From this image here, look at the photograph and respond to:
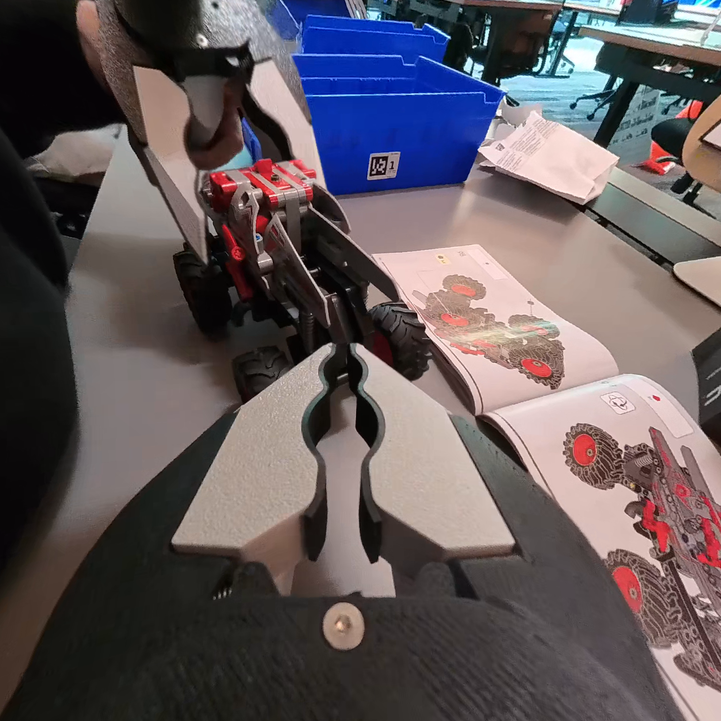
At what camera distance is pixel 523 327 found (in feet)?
0.992

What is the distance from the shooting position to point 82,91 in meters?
0.254

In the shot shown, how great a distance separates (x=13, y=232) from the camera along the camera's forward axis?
211 millimetres

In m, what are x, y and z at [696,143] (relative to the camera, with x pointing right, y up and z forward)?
(0.303, 0.195, 0.350)

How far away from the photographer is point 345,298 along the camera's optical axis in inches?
7.53

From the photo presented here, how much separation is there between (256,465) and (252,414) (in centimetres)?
1.9

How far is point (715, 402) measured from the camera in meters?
0.253

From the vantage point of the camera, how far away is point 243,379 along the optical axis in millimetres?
189

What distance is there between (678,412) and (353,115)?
0.393 metres

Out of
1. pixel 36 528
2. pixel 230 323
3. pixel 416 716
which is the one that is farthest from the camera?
pixel 230 323

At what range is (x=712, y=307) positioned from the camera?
1.183 ft

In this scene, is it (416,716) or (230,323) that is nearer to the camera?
(416,716)

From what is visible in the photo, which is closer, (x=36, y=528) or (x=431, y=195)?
(x=36, y=528)

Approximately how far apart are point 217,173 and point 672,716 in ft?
0.806

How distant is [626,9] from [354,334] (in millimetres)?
4997

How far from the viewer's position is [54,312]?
0.730 feet

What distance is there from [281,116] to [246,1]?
2.41 inches

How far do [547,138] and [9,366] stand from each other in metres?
0.614

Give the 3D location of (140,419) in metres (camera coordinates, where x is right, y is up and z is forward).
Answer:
(-0.138, -0.037, 0.214)

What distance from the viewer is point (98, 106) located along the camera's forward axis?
0.263 meters

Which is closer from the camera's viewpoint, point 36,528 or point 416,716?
point 416,716

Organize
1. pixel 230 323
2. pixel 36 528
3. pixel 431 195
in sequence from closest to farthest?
pixel 36 528, pixel 230 323, pixel 431 195

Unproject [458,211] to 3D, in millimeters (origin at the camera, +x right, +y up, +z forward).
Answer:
(120, 184, 458)
